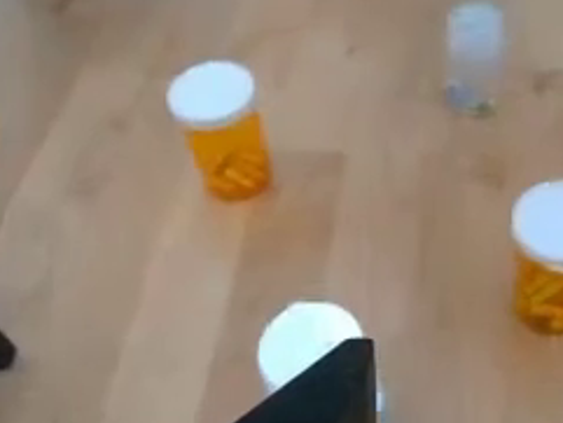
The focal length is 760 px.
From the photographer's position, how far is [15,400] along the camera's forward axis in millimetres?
385

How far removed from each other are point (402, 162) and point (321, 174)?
48 millimetres

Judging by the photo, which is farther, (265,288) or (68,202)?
(68,202)

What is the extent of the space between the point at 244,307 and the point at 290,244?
0.045 metres

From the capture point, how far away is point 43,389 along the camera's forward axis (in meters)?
0.386

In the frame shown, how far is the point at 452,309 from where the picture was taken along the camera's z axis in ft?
1.216

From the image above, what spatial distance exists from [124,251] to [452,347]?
0.611ft

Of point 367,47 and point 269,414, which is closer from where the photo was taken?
point 269,414

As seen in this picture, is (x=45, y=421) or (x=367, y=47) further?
(x=367, y=47)

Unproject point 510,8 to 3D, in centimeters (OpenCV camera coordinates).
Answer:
(15.9, -14.2, 51.3)

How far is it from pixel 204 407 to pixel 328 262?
0.319 feet

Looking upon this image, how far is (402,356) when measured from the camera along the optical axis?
35.9 cm

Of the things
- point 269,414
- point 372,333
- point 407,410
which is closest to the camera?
point 269,414

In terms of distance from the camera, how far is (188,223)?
0.437 meters

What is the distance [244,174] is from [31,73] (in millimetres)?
198

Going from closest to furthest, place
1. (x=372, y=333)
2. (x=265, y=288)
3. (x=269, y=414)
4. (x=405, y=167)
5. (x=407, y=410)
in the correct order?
(x=269, y=414) < (x=407, y=410) < (x=372, y=333) < (x=265, y=288) < (x=405, y=167)

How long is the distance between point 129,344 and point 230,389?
0.060 m

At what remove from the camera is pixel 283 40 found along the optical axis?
52.6 cm

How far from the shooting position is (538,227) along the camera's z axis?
31.3cm

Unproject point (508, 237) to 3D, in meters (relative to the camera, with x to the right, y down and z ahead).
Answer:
(0.121, 0.014, 0.391)

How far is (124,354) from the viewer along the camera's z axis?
1.279 ft

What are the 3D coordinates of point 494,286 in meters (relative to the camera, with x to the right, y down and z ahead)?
(0.108, 0.038, 0.374)

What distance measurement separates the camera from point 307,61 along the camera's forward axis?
1.673 feet
